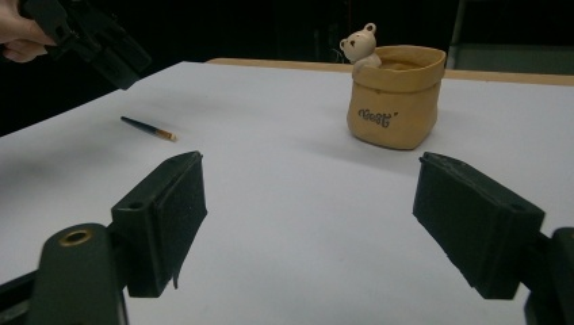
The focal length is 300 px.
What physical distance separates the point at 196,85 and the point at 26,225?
1.088ft

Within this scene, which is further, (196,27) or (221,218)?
(196,27)

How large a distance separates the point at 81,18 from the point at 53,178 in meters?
0.17

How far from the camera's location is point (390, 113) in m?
0.25

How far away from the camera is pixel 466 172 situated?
0.08 m

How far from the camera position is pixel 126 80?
314mm

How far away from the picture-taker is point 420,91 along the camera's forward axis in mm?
240

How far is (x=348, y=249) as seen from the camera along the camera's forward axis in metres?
0.19

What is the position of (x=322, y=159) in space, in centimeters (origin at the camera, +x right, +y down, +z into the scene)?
(3.5, -0.3, 28.5)

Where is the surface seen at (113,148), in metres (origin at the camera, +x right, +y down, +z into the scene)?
(-0.218, -0.018, 0.368)

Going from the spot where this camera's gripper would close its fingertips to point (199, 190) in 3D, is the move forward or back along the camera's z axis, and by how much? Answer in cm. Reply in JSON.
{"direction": "back", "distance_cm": 2.1}

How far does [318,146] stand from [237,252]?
5.58 inches

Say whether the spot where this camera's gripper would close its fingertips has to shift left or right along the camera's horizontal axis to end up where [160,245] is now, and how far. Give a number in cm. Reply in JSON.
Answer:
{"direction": "left", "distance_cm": 3.8}

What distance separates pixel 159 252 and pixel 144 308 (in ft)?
0.48

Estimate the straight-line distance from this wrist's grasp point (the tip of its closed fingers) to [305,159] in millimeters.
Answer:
177

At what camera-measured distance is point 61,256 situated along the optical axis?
2.09 inches

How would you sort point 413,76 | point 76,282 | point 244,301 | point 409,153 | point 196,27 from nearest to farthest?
1. point 76,282
2. point 244,301
3. point 413,76
4. point 409,153
5. point 196,27

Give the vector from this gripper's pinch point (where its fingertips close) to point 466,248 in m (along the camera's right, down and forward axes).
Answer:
(0.040, 0.017, -0.033)

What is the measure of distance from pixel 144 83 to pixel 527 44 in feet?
5.26

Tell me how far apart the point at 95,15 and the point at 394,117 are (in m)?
0.34

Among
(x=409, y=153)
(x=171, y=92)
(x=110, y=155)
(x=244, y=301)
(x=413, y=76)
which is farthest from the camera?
(x=171, y=92)

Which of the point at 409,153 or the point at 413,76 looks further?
the point at 409,153

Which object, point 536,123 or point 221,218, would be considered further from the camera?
point 536,123

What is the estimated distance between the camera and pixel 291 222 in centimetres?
22.2

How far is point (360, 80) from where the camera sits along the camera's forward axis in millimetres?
260

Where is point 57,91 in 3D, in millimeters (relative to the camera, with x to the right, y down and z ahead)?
(-720, -223, 918)

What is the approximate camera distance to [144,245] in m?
0.06
